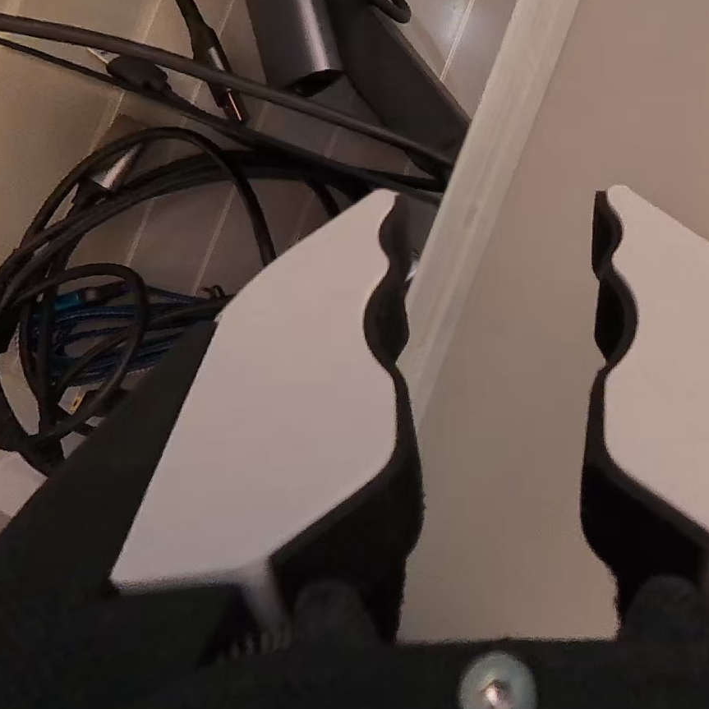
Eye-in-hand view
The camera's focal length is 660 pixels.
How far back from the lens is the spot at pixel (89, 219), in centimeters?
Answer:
approximately 28.5 cm
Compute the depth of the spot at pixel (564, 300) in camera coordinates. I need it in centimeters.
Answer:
approximately 23.8 cm
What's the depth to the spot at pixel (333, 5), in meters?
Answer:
approximately 0.213 m
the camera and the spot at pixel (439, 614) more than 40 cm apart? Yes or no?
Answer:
no
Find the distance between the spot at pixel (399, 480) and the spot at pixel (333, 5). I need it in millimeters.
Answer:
approximately 190 mm
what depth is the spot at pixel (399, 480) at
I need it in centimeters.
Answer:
approximately 7.7 cm
